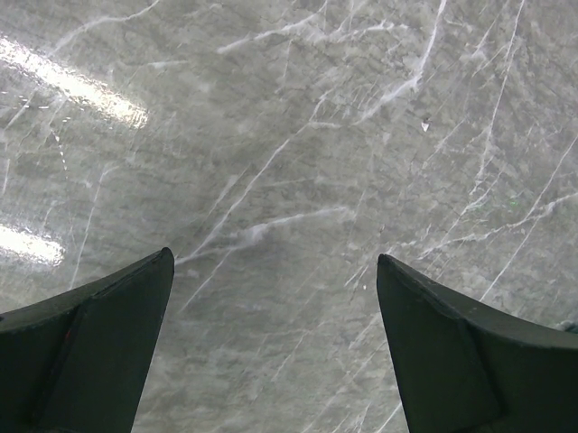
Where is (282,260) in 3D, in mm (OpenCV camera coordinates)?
(-4, 33, 284)

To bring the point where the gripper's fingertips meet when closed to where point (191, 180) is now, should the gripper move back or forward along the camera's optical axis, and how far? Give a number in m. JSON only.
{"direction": "forward", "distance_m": 0.095}

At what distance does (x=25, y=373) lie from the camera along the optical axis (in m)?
0.07

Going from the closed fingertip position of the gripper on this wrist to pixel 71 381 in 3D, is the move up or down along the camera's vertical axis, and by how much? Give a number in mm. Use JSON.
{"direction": "down", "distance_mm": 20}

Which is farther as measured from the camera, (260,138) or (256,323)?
(256,323)

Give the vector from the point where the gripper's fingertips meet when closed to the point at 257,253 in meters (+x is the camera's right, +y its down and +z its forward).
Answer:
(-0.017, 0.009, 0.125)

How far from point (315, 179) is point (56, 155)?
7.00 inches

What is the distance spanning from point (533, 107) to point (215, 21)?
354mm

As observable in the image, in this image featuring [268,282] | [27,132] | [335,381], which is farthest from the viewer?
[335,381]

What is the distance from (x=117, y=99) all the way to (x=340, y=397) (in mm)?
312

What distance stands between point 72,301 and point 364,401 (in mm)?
332

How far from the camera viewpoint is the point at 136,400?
0.374ft

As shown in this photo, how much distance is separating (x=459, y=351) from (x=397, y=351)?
1.83 inches

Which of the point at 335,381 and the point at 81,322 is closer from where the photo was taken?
the point at 81,322

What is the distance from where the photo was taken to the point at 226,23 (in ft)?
0.78

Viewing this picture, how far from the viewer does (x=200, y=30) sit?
231 mm

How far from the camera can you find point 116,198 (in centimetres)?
22.6

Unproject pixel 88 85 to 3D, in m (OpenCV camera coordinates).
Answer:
(-0.120, -0.080, 0.210)

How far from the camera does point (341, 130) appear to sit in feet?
0.94

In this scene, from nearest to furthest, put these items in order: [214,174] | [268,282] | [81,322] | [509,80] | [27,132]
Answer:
1. [81,322]
2. [27,132]
3. [214,174]
4. [268,282]
5. [509,80]

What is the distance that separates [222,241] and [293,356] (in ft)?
0.41

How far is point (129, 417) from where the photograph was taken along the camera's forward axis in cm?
11.2

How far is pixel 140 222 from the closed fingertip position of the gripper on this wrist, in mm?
127

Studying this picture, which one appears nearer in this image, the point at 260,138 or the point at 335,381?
the point at 260,138

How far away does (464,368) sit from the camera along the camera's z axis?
0.250 ft

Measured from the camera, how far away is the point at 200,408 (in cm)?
27.5

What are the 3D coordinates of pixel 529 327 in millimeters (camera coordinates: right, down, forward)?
(53, 24, 76)
